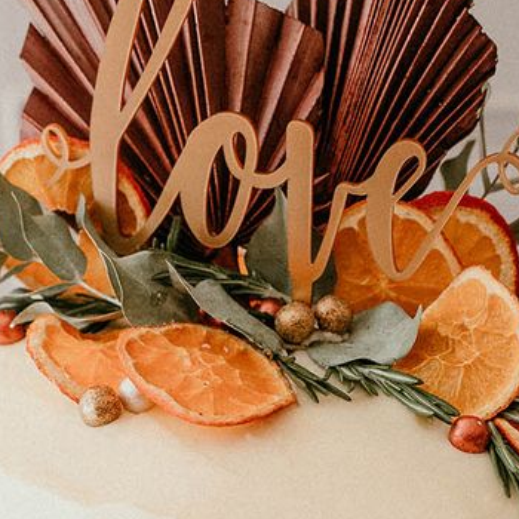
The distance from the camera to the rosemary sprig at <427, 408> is 58.9 cm.
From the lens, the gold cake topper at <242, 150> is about 63.0 cm away.
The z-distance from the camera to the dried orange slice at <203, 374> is 59.1 cm.
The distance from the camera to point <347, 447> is 58.2 cm.
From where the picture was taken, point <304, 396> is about 59.9 cm away.
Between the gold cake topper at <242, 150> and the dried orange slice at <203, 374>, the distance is 8.5 cm.
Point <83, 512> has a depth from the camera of 56.9 cm.
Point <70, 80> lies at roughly 63.5 cm from the camera.
